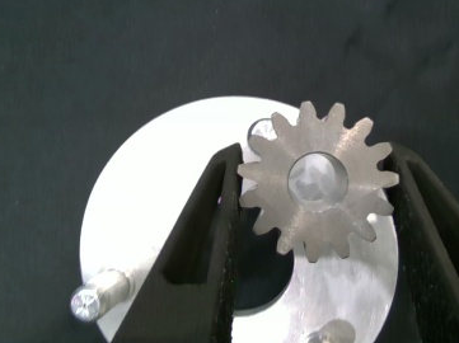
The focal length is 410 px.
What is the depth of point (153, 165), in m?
0.18
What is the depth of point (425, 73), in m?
0.17
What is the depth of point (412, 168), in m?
0.10
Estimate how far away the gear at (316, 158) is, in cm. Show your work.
True size ≈ 3.8 cm
Endpoints: (312, 104), (324, 252)
Apparent size = √((324 - 312)² + (252 - 104)²) = 148 px
Depth = focal length · true size / apparent size = 410 · 3.8 / 148 = 10.5 cm
